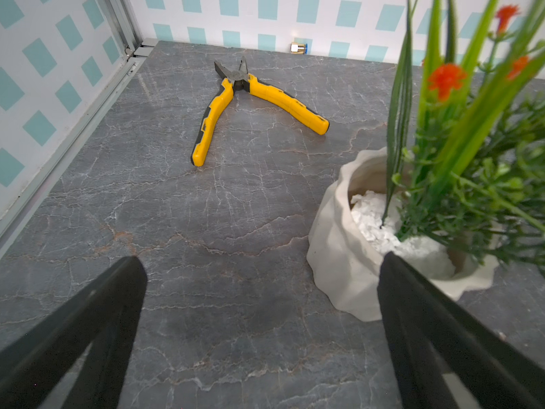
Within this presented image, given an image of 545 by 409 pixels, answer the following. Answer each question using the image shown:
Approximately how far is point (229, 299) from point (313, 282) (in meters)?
0.071

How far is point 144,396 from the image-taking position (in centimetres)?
14.4

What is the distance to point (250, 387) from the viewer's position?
15.1 cm

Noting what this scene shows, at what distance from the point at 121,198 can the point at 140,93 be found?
20.3cm

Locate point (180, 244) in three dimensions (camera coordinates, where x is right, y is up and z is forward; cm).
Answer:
(-8.7, -3.5, 21.2)

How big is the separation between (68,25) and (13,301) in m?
0.323

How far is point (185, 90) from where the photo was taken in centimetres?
36.7

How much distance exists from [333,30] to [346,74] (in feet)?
0.220

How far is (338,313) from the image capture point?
0.183 meters

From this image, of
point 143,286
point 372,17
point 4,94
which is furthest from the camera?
point 372,17

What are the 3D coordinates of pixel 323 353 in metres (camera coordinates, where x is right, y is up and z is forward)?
(0.035, -0.098, 0.166)

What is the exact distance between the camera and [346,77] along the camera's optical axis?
387mm

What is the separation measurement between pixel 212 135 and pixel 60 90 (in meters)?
0.202

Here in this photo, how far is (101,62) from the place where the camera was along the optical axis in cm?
32.5

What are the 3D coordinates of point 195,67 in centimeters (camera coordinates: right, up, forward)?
(-13.2, 21.9, 37.9)

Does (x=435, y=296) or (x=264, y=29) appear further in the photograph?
(x=264, y=29)

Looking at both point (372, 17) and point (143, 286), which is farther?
point (372, 17)

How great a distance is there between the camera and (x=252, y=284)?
19.3 cm

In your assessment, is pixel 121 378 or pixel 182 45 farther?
pixel 182 45

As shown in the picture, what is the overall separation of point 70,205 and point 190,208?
136 mm

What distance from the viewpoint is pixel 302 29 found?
0.371m

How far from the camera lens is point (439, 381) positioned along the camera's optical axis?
7.5cm

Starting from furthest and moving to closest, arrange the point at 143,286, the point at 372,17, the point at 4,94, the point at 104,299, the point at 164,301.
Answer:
the point at 372,17 > the point at 4,94 > the point at 164,301 > the point at 143,286 > the point at 104,299
